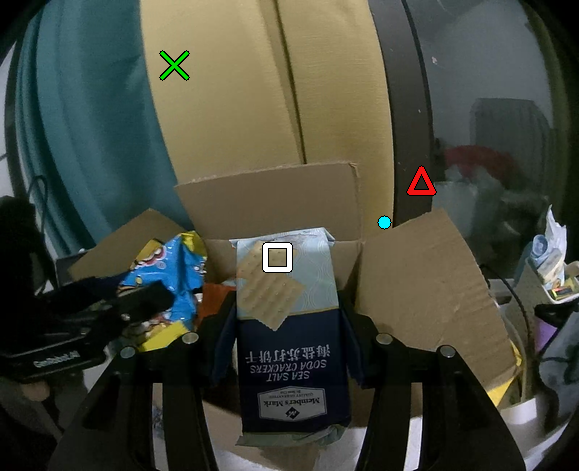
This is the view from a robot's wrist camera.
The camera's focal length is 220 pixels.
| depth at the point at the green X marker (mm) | 191 |
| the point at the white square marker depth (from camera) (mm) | 121 |
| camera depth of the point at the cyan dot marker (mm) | 251 |
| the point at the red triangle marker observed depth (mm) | 265 |
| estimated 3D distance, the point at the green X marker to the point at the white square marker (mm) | 273 |
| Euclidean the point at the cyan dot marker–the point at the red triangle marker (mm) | 95 |
